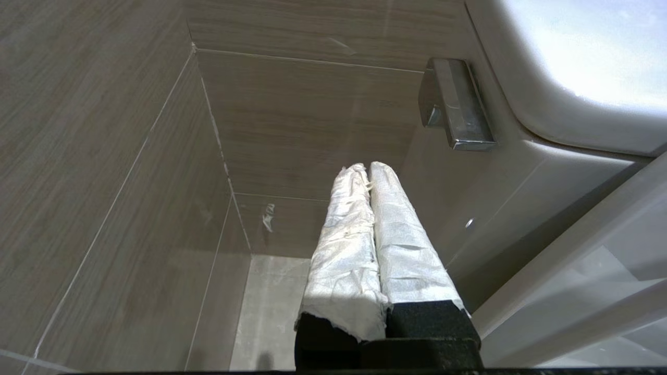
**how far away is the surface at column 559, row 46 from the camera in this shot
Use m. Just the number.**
0.185

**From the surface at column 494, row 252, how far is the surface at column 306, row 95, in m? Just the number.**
0.343

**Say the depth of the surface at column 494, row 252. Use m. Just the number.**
0.256

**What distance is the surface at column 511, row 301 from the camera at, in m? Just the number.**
0.231

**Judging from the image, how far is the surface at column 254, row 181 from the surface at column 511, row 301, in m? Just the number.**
0.527

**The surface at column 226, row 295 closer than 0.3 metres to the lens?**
No.

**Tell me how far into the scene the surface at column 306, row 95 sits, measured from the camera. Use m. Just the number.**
0.494

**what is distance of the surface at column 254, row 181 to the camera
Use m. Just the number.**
0.666

